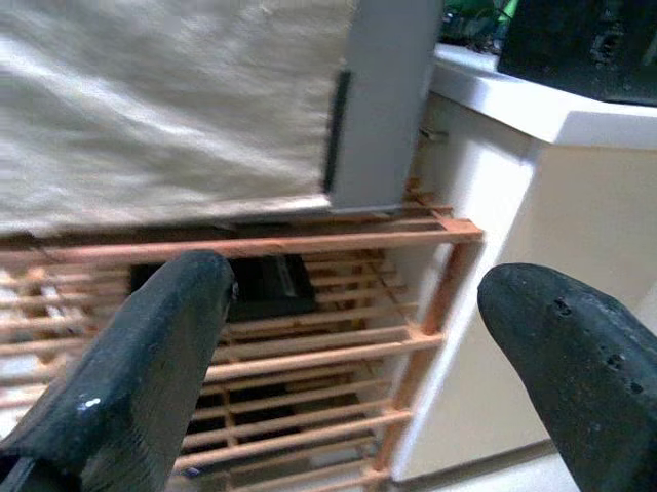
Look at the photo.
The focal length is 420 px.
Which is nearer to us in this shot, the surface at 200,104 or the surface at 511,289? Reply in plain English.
Measured from the camera, the closer of the surface at 200,104 and the surface at 511,289 is the surface at 511,289.
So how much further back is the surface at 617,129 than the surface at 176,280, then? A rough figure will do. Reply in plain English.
Along the optical axis, the surface at 617,129 is offset behind the surface at 176,280 by 390 millimetres.
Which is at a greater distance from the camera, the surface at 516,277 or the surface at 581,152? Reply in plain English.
When the surface at 516,277 and the surface at 581,152 are compared by camera distance, the farther is the surface at 581,152.
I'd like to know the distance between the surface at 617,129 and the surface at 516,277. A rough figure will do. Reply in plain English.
As the crow flies, the surface at 617,129 to the surface at 516,277 is 493 millimetres.
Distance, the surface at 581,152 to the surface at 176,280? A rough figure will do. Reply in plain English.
The Euclidean distance from the surface at 581,152 to the surface at 176,280 measures 524 millimetres.
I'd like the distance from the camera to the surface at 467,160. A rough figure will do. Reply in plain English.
The camera's distance to the surface at 467,160 comes out to 525 millimetres.
